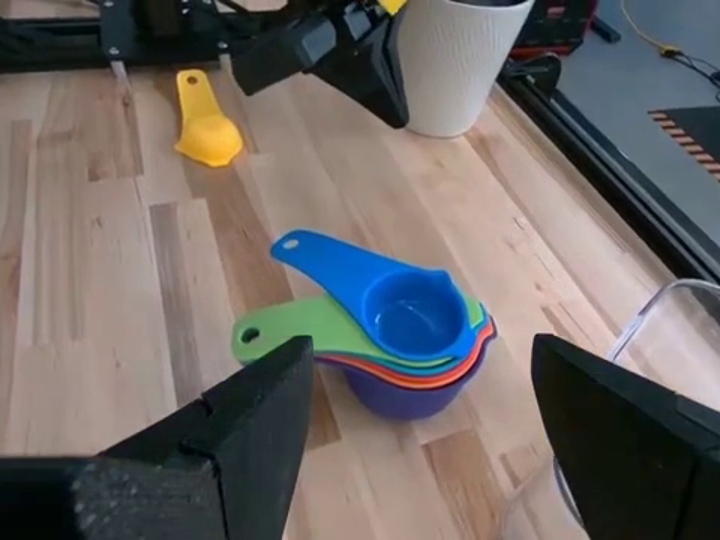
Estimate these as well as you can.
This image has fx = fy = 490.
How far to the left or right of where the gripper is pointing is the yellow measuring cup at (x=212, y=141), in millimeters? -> 162 millimeters to the left
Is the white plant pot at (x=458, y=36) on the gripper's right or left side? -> right
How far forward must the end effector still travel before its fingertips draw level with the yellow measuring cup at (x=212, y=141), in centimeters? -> about 34.4 centimeters
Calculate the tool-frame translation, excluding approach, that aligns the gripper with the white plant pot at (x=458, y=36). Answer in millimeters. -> 52 millimeters to the right; 96 millimeters up
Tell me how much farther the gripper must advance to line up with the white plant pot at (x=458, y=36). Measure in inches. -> about 14.1 inches
